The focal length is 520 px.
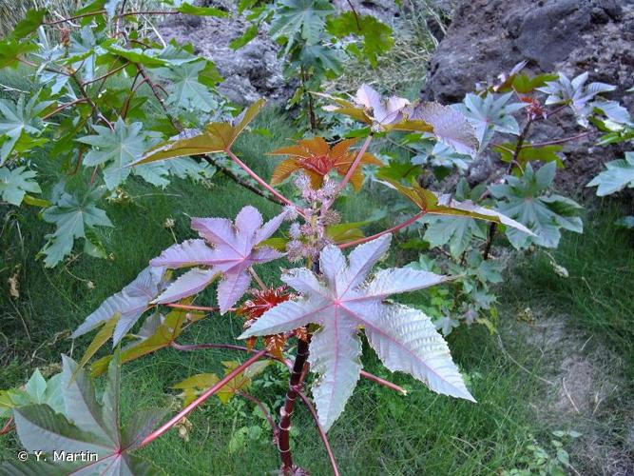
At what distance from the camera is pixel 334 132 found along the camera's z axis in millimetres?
2484

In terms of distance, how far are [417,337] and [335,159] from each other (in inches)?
12.9

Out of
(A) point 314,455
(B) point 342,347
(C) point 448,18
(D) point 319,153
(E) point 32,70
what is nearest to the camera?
(B) point 342,347

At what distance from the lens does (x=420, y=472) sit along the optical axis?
50.2 inches

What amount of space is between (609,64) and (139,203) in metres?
2.06

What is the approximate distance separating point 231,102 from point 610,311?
2.31 metres

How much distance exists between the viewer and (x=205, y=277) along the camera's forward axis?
0.65 m

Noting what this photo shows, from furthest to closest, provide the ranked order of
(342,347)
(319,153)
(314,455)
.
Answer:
1. (314,455)
2. (319,153)
3. (342,347)

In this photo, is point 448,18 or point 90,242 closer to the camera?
point 90,242

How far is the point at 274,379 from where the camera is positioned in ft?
4.99

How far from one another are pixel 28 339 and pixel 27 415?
1.31 metres

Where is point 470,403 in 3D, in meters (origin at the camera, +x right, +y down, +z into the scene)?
(0.42, 0.45, 1.41)

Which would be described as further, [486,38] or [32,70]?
[32,70]

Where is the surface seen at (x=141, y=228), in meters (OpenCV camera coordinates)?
(-0.70, -0.04, 2.06)

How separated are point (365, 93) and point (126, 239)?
4.76ft

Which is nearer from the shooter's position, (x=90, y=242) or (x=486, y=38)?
(x=90, y=242)

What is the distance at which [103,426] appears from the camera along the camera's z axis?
60 centimetres

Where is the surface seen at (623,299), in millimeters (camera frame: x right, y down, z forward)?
(1001, 201, 1686)

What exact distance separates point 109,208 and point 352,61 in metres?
3.55

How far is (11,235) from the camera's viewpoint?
1.99 m

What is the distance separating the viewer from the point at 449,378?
20.1 inches

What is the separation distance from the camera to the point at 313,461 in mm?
1271

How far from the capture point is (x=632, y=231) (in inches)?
75.0
